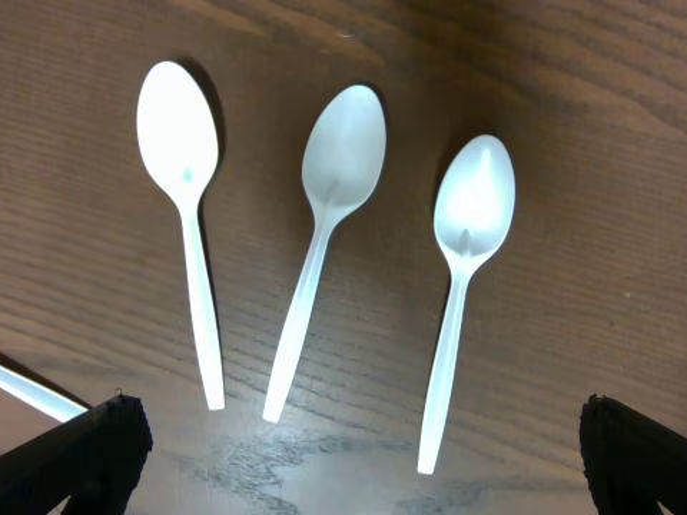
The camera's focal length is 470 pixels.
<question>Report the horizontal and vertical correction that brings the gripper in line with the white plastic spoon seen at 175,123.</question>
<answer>left: 8.7 cm, up: 3.3 cm</answer>
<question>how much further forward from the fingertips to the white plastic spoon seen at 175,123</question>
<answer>15.6 cm</answer>
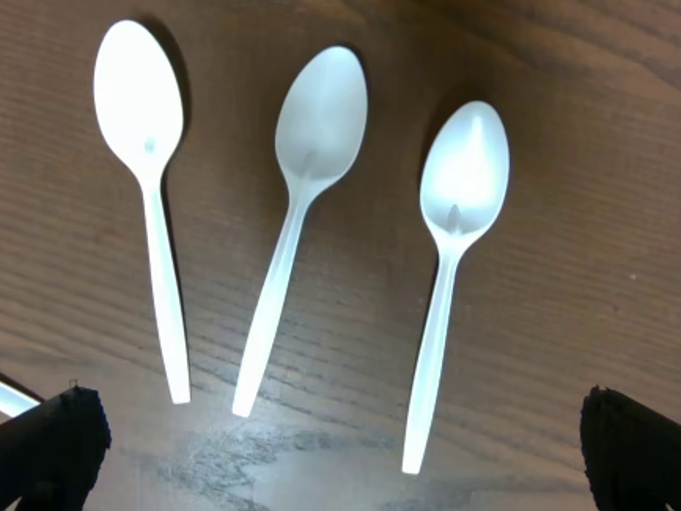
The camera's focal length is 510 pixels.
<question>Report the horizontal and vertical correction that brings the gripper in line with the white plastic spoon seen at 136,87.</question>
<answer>left: 8.7 cm, up: 3.3 cm</answer>
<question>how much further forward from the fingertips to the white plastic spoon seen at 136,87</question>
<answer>15.7 cm</answer>
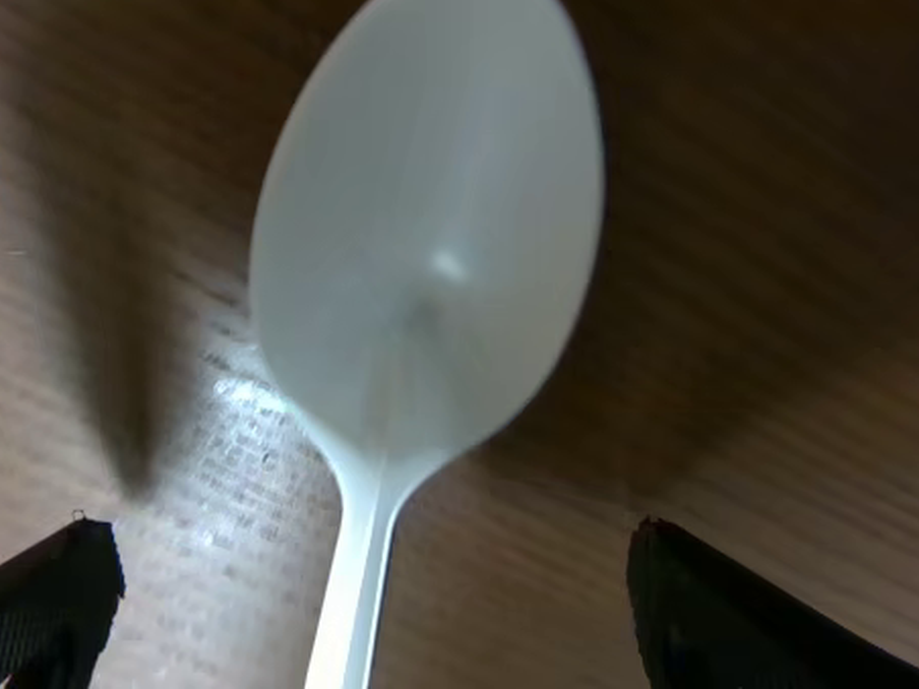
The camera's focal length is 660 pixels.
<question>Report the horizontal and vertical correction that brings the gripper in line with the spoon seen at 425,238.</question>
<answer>right: 0.8 cm, up: 4.7 cm</answer>
